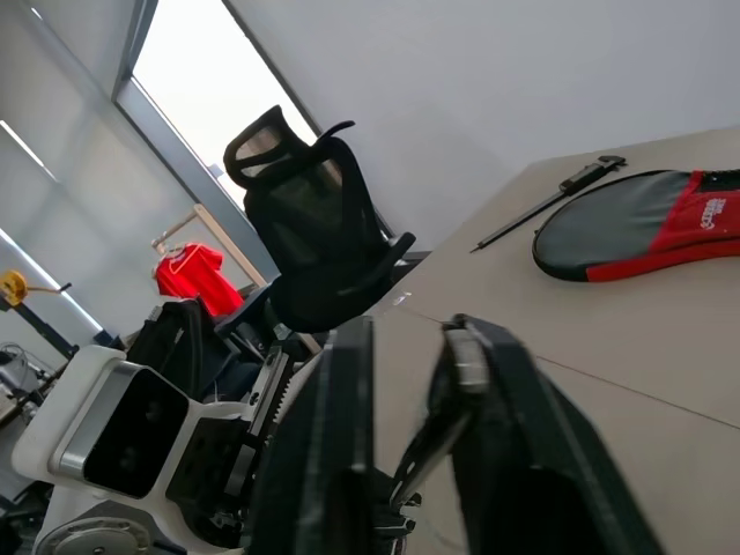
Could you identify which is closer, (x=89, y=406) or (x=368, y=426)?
(x=368, y=426)

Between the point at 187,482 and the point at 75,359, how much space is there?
65mm

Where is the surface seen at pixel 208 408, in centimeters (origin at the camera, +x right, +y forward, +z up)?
(-6.8, 19.8, -5.8)

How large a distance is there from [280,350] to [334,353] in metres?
0.157

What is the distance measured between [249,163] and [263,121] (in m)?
0.110

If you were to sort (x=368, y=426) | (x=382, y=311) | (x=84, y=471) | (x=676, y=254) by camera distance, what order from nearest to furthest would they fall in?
(x=368, y=426) < (x=84, y=471) < (x=676, y=254) < (x=382, y=311)

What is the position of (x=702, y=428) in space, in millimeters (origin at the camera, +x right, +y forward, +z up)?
(190, 255, -86)

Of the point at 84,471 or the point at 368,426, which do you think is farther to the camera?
the point at 84,471

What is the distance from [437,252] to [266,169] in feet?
1.842

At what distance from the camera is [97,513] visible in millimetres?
207

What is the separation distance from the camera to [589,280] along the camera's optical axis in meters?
0.428

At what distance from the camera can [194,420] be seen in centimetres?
19.1

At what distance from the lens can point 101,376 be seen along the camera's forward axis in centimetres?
16.9

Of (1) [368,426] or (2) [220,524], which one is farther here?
(2) [220,524]

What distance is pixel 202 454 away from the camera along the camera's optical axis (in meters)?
0.187

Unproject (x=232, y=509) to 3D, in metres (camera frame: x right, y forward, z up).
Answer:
(-0.054, 0.186, -0.095)

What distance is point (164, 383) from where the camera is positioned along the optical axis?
0.605 ft

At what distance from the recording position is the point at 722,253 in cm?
36.5

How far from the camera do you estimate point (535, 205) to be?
0.650m

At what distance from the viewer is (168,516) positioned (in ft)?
0.571

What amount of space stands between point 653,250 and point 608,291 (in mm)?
50

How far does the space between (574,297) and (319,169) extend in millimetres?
784

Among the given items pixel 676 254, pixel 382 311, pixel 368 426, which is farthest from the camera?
pixel 382 311
